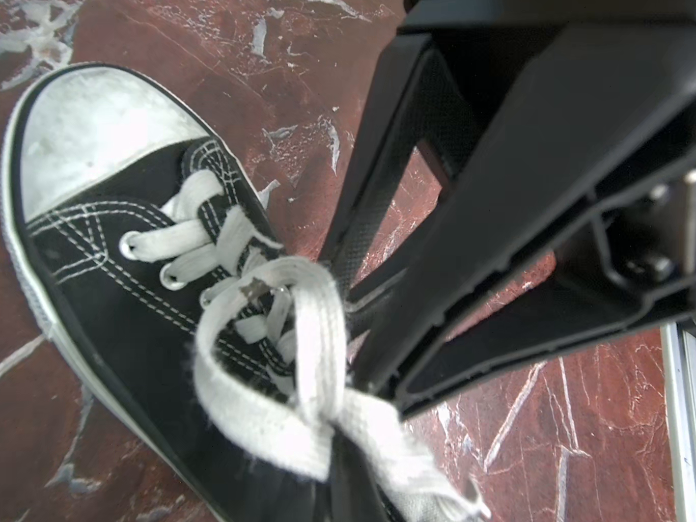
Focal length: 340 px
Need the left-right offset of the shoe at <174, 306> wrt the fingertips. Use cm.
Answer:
left 5.5cm
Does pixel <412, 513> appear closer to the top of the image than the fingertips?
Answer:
no
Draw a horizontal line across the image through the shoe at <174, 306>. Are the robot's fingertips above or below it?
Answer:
below
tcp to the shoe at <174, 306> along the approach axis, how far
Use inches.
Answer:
about 1.5in
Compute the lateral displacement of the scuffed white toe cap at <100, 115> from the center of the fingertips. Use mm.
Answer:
left 84mm
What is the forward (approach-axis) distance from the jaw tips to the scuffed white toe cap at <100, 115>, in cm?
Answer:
about 7.0cm
